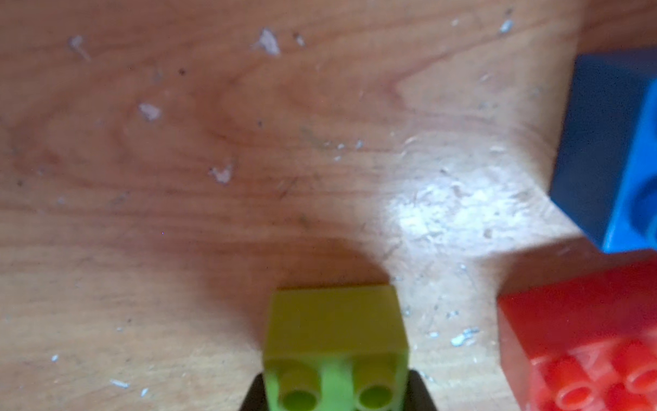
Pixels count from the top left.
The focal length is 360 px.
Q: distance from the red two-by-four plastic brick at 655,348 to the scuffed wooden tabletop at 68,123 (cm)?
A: 13.7 centimeters
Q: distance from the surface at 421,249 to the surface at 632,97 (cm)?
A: 5.1 centimeters
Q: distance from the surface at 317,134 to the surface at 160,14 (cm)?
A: 3.4 centimeters
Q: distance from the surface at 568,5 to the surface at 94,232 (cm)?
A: 10.7 centimeters
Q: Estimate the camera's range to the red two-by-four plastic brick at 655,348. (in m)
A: Looks like 0.086 meters.
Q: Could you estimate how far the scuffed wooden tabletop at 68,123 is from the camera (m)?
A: It's about 0.071 meters away.
